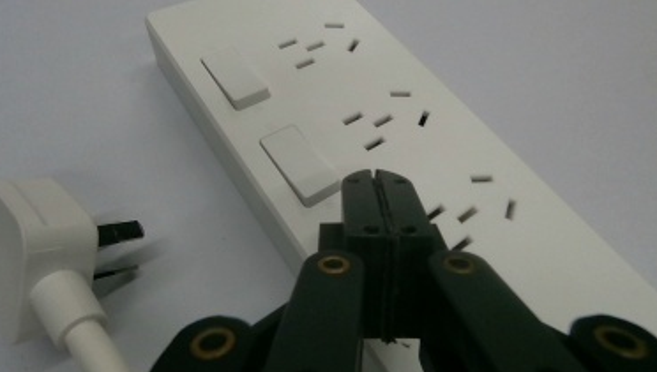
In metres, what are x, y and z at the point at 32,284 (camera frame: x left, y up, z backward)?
(0.069, -0.023, -0.089)

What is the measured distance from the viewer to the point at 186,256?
0.131 m

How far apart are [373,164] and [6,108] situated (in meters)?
0.148

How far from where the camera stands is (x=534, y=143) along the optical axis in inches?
6.82

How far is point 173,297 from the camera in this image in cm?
12.4

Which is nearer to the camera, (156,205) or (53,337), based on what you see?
(53,337)

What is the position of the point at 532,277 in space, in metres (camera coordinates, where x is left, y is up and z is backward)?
(-0.061, -0.028, -0.114)

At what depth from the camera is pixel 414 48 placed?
197 mm

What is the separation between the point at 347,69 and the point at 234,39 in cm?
4.6

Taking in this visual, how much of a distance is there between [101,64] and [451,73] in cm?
16.4

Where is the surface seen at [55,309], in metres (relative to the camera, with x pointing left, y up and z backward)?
(0.061, -0.028, -0.086)

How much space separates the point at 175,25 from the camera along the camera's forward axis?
0.497 feet

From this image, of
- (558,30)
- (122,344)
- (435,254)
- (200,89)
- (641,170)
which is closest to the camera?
(435,254)

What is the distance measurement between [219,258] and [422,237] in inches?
3.18

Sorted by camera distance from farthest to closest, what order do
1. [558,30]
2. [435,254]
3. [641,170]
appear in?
[558,30] → [641,170] → [435,254]

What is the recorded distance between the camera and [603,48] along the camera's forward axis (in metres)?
0.215

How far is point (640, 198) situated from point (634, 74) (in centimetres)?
8.5

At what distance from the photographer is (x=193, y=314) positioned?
4.81 inches

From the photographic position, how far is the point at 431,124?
140 mm

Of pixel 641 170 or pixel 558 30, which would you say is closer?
pixel 641 170

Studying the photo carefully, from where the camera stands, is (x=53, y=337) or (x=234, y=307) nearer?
(x=53, y=337)

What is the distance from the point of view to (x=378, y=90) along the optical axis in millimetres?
146

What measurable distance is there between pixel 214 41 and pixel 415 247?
11.8cm
